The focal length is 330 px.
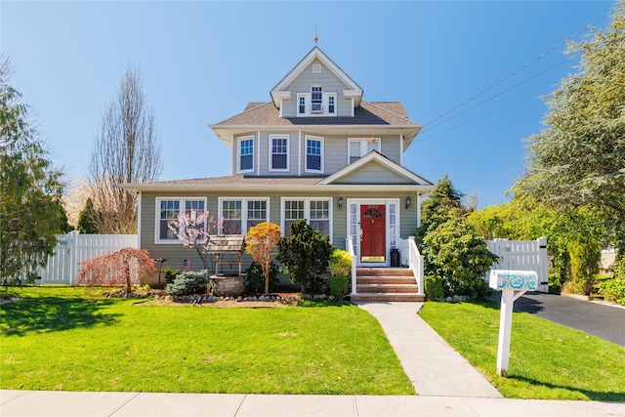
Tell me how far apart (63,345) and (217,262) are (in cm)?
497

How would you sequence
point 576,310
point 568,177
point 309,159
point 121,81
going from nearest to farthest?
point 576,310 < point 568,177 < point 309,159 < point 121,81

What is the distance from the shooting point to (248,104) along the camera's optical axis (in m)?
17.8

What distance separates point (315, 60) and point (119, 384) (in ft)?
46.8

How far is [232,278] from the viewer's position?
992cm

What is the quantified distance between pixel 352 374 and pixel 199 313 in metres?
4.64

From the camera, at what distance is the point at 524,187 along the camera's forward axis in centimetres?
1175

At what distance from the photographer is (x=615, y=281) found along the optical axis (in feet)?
31.7

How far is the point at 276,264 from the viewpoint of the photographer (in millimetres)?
11773

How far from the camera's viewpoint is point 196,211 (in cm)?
1209

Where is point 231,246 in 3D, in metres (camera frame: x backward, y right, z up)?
(-10.12, -2.50, -1.18)

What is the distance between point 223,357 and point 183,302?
481cm

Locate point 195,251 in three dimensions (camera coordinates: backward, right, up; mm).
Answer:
(-12094, -4324, -1592)

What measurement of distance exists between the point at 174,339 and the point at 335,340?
9.50 feet

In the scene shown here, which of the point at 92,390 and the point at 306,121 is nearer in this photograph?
the point at 92,390

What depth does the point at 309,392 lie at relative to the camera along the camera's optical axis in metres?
4.02

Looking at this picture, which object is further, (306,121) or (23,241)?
(306,121)

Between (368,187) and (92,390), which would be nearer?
(92,390)

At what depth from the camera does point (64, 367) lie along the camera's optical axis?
15.2ft

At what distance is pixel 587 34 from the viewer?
1084 centimetres

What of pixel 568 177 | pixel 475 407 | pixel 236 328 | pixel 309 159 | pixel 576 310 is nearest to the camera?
pixel 475 407

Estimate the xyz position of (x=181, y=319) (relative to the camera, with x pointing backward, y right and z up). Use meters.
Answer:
(-7.23, -2.91, -2.47)

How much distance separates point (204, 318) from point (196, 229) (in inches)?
163
